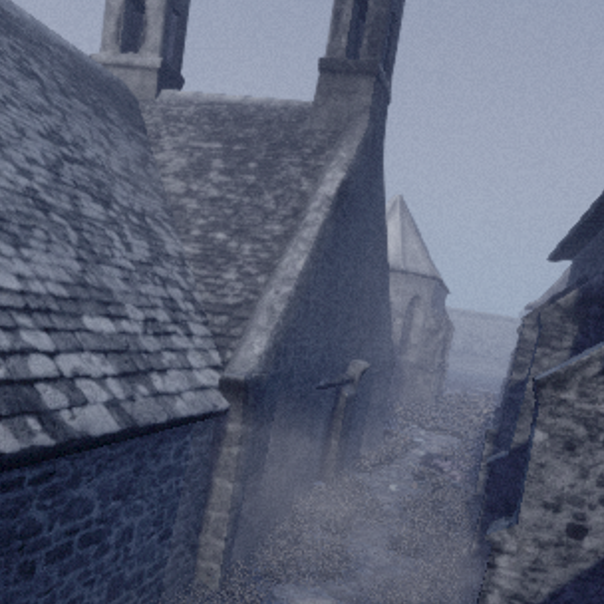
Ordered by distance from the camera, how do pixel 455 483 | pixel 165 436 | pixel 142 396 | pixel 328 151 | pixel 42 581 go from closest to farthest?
pixel 42 581 → pixel 142 396 → pixel 165 436 → pixel 328 151 → pixel 455 483

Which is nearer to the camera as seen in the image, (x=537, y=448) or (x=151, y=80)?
(x=537, y=448)

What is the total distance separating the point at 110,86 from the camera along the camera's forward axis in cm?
1548

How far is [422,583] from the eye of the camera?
29.9 ft

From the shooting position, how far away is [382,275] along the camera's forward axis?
18.0m

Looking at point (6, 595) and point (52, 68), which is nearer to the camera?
point (6, 595)

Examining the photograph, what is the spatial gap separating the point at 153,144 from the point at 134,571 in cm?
1022

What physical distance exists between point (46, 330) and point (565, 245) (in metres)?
13.7

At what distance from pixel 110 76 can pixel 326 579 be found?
12.5 meters

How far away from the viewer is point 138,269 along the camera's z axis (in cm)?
931

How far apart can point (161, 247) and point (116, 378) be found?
444 centimetres

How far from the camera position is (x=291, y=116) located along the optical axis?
15.4 meters

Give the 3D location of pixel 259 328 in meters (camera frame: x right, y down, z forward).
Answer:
(-0.63, 0.46, 9.62)

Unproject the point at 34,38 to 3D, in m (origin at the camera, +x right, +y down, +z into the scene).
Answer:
(-5.00, -4.80, 13.12)

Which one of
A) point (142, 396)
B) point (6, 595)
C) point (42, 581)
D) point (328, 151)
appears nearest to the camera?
point (6, 595)

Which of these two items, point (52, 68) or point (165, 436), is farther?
point (52, 68)

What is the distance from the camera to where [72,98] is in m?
12.3

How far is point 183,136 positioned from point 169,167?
134cm

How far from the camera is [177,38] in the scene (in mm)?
17708

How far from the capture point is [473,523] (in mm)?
13495

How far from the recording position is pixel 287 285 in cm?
1039

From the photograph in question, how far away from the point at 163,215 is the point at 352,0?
22.0 ft

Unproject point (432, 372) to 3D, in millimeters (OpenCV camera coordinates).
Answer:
(7669, 4297, 36918)
